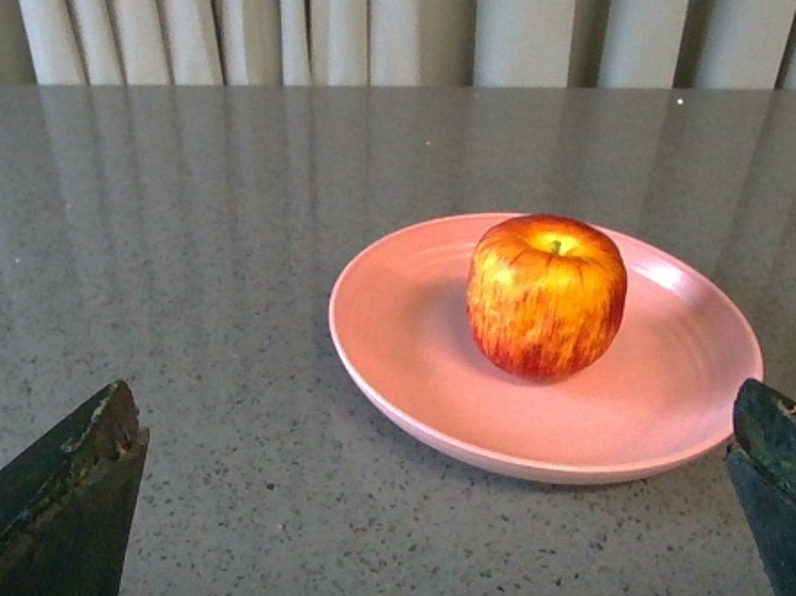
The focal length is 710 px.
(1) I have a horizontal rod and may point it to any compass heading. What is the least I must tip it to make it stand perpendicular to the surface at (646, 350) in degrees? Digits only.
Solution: 85
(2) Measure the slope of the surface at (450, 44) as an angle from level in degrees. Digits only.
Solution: 87
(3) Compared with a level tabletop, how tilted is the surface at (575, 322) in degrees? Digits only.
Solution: 83
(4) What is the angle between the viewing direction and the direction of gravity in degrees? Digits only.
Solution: 56
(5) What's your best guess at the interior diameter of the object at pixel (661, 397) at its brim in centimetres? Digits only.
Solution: 19
